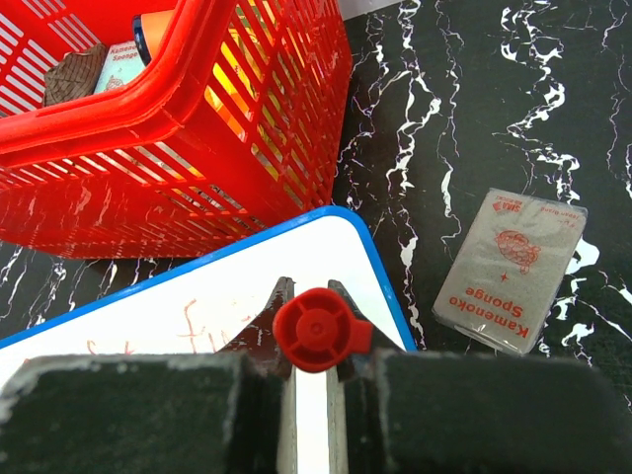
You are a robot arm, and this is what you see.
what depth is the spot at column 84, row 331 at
25 centimeters
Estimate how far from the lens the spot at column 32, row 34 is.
49 centimeters
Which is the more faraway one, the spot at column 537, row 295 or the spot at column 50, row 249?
the spot at column 50, row 249
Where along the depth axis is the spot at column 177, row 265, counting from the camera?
45 centimeters
